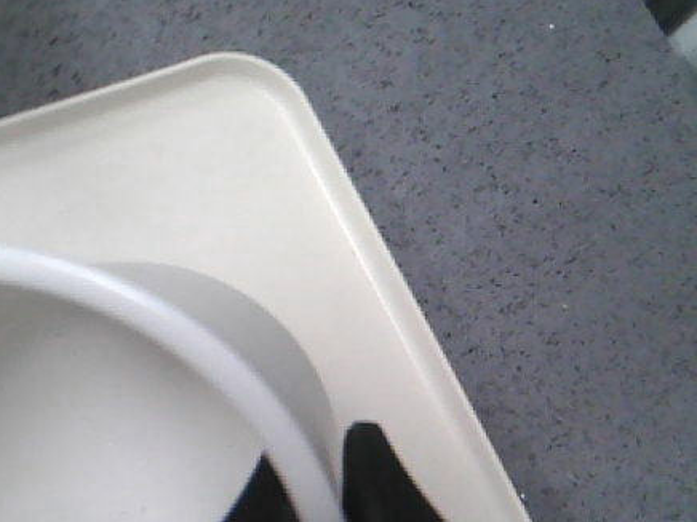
> For this photo, is the spot at column 310, row 61 or the spot at column 240, row 427 closer to the camera?
The spot at column 240, row 427.
> Depth to the spot at column 605, row 107, please.
Roughly 408 mm.
> Find the depth of the spot at column 685, row 492.
Roughly 358 mm.
> Camera distance of the spot at column 582, row 460?
Roughly 349 mm.
> Is the separation between the spot at column 533, row 177 and the camera under 810 mm? True or false?
True.
> Between the spot at column 545, row 511 and the spot at column 240, row 427, what's the distance?
Roughly 207 mm.
> Would the spot at column 545, row 511 be more than 700 mm from the camera in this shot? True or false?
False.
